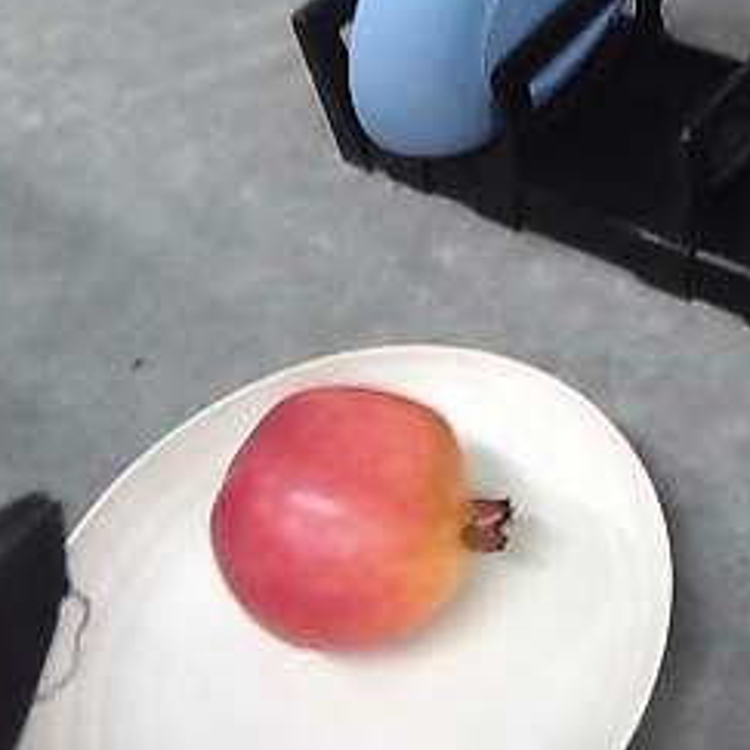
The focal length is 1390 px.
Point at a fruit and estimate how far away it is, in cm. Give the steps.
Location: (347, 516)
Opposite edges: (250, 614), (442, 422)
Apparent size = sqrt((442 - 250)^2 + (614 - 422)^2) = 272 px
Actual size ≈ 7.7 cm
Depth = focal length * actual size / apparent size = 1390 * 7.7 / 272 = 39.3 cm
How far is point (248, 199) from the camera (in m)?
0.603
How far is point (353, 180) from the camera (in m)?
0.600
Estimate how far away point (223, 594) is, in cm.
44.8
